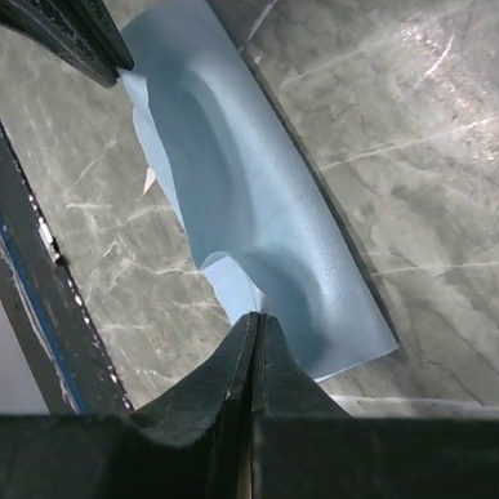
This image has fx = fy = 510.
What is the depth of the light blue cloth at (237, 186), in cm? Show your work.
Physical size: about 13.8 cm
Endpoints: (148, 9), (332, 374)
Size in pixels = sqrt((332 - 148)^2 + (374 - 9)^2) = 409 px
Depth = focal length * physical size / size in pixels = 510 * 13.8 / 409 = 17.2 cm
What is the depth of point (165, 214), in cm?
22.3
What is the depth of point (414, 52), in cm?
13.1
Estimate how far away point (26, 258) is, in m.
0.343
